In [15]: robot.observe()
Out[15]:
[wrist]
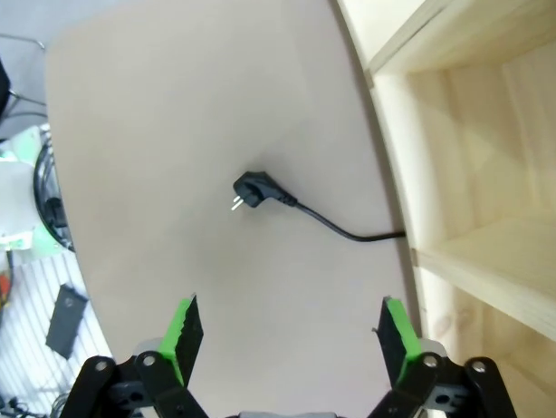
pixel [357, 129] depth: 14.8 inches
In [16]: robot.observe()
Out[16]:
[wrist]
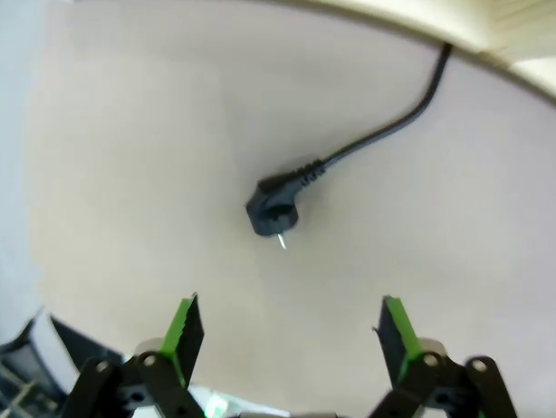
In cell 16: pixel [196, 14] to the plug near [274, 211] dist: 6.8 inches
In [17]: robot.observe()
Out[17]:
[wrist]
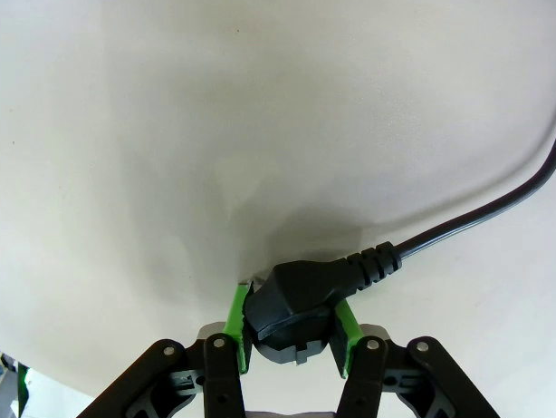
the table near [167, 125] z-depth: 4.7 inches
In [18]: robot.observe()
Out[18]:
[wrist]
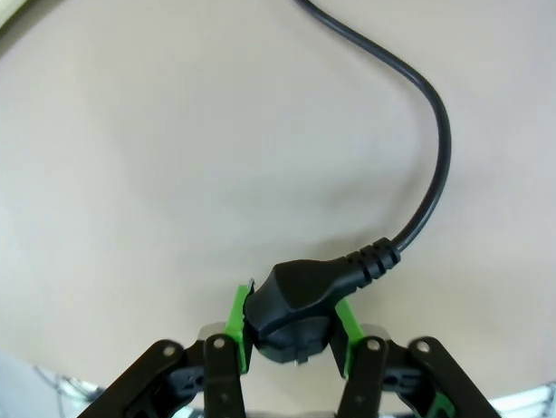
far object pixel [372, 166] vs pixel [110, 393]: Pixel [372, 166]
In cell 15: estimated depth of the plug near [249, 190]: 13.4 inches
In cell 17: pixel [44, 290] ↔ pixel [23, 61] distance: 5.4 inches
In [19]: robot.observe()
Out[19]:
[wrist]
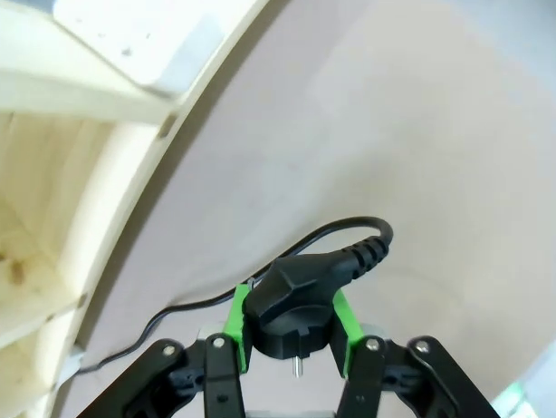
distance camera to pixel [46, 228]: 10.4 inches
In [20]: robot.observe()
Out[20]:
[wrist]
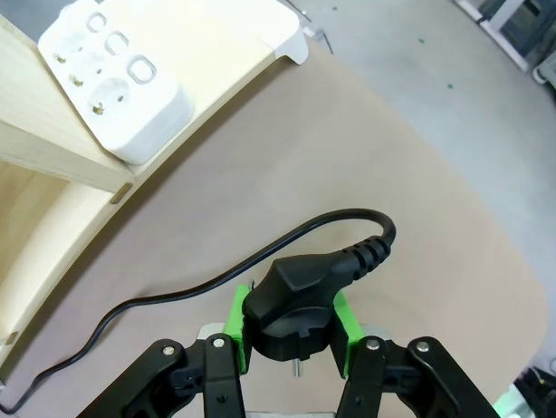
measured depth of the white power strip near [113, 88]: 8.1 inches
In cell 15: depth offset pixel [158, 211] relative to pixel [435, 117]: 2.4 inches
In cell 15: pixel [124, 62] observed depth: 14.0 inches
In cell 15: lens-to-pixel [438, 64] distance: 11.1 inches
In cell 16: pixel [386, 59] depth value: 8.7 inches
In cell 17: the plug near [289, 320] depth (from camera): 4.4 inches
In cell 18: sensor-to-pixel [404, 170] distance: 6.8 inches
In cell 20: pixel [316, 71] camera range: 11.7 inches
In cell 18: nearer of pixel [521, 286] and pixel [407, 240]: Pixel [407, 240]
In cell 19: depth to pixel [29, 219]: 10.7 inches
